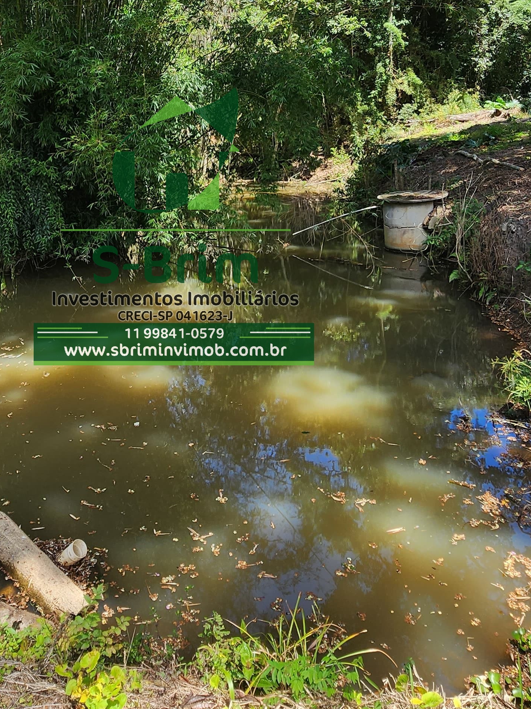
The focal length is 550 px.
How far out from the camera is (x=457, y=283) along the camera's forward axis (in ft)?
19.5

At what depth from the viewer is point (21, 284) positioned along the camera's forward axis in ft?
17.7

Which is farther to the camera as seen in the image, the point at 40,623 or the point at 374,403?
the point at 374,403

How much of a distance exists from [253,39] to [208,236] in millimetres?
2891

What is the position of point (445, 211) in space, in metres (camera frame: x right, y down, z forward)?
(2.00, -1.72, 6.41)

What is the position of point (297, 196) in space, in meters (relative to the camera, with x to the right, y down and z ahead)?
(0.50, -2.74, 9.01)

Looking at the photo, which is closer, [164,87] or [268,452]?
[268,452]

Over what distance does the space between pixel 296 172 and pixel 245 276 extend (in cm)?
377

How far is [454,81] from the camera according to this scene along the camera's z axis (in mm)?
11385

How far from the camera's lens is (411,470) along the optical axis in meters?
3.27

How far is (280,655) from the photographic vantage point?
6.95 feet

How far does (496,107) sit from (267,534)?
32.1 ft

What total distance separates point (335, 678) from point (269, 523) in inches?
34.8

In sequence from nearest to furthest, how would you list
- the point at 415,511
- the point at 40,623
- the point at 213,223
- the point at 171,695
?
the point at 171,695 → the point at 40,623 → the point at 415,511 → the point at 213,223

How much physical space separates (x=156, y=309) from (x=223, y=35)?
4195mm

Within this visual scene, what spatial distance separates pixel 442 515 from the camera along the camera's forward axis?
298 cm

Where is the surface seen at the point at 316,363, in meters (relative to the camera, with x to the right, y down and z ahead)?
(0.34, -0.01, 4.39)

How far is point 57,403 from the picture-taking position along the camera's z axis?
3511mm

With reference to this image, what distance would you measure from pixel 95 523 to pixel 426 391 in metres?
2.36

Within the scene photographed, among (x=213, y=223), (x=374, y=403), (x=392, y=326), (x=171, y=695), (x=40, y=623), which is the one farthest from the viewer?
(x=213, y=223)

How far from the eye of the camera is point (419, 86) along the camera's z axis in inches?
408

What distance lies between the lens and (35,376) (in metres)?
3.77

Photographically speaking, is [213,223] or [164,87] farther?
[213,223]
